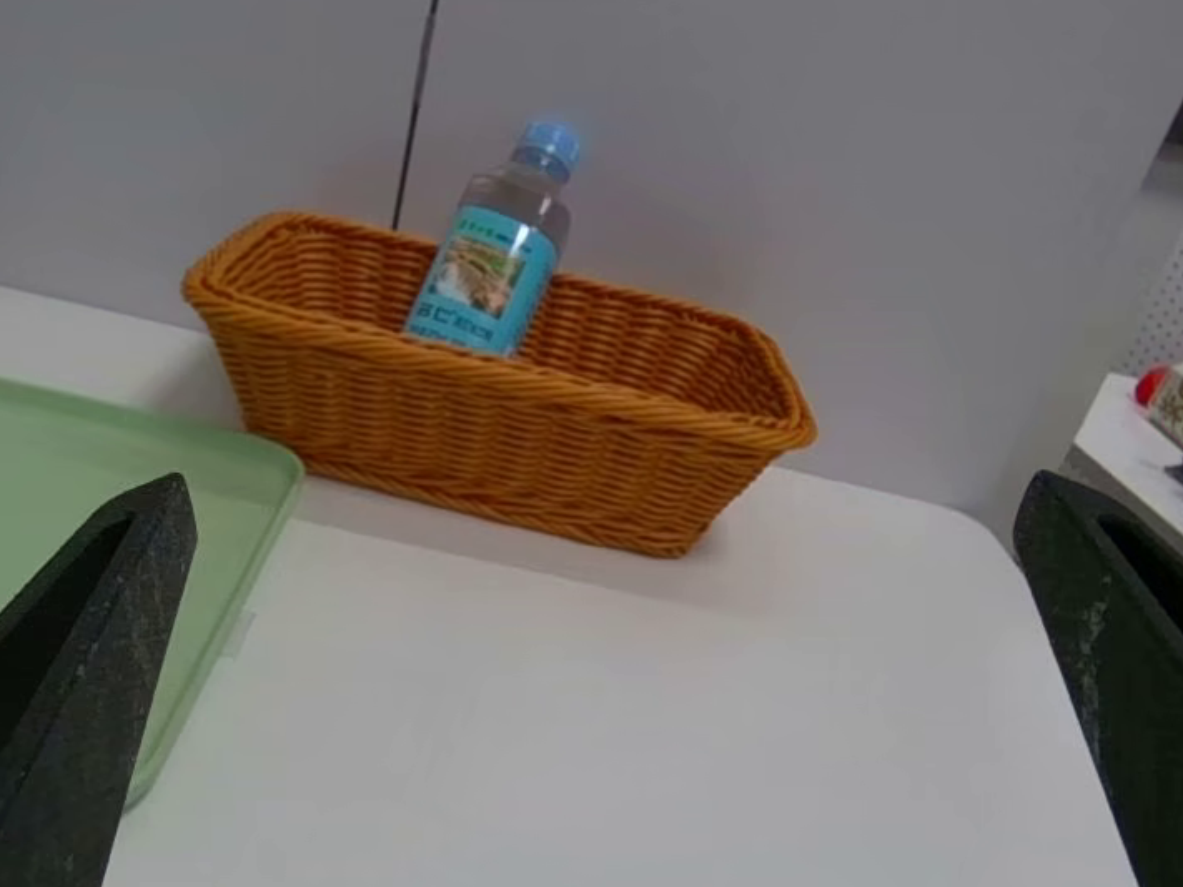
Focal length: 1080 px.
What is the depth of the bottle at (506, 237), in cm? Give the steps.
True size ≈ 5.6 cm
Edges: (456, 215), (556, 260)
Apparent size = √((556 - 456)² + (260 - 215)²) = 110 px
Depth = focal length × true size / apparent size = 1080 × 5.6 / 110 = 55.0 cm
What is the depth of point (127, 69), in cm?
59.7
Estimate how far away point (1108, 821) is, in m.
0.422
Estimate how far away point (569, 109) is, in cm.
59.4
